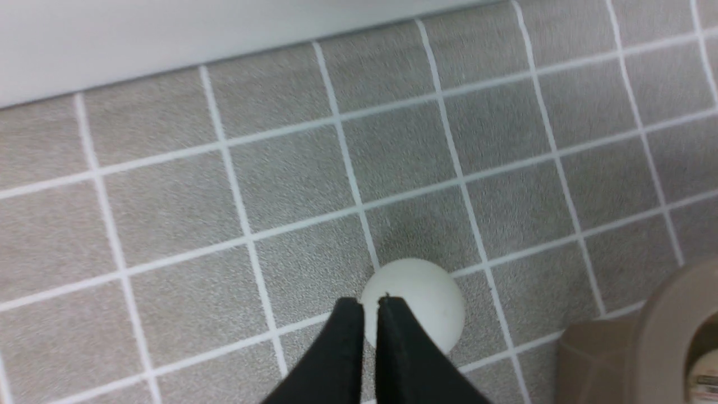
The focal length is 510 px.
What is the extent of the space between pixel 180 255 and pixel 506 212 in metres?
0.136

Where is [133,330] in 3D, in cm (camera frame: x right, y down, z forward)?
(-8.3, 4.4, 18.5)

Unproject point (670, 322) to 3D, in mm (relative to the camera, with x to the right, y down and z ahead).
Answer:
(83, 31, 137)

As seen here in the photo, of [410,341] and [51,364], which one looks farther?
[51,364]

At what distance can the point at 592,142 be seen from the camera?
23.4 centimetres

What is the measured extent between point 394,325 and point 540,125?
16.1 cm

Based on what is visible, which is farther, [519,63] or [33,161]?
[519,63]

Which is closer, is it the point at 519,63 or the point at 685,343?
the point at 685,343

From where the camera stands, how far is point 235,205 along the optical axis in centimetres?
19.6

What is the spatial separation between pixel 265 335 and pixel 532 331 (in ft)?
0.369

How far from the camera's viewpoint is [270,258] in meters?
0.198

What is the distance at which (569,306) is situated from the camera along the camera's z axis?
22.3 cm

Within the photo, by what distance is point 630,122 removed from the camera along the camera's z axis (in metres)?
0.239

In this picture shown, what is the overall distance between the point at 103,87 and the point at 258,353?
11.6 cm

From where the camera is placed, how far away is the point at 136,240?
188mm

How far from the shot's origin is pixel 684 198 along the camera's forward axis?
0.242 m

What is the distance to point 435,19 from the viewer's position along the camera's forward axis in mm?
222

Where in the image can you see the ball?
(429, 297)

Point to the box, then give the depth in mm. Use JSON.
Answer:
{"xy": [667, 326], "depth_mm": 137}
